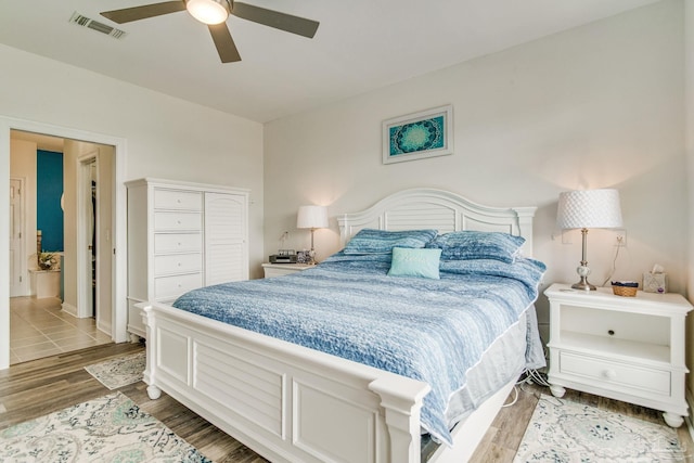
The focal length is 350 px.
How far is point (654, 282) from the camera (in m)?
2.260
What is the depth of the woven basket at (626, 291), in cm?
211.7
